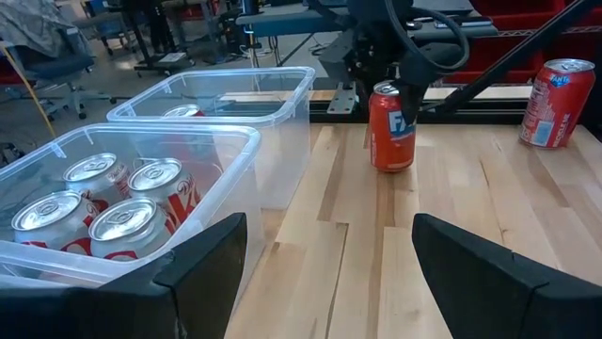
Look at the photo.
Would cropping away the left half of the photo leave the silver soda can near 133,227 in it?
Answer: no
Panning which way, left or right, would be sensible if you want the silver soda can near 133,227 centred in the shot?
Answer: left
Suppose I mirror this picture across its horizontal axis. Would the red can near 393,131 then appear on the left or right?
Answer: right
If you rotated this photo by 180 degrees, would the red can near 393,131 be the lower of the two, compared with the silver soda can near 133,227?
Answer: yes
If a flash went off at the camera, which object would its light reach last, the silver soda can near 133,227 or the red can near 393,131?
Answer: the red can
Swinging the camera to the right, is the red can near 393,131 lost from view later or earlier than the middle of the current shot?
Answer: later
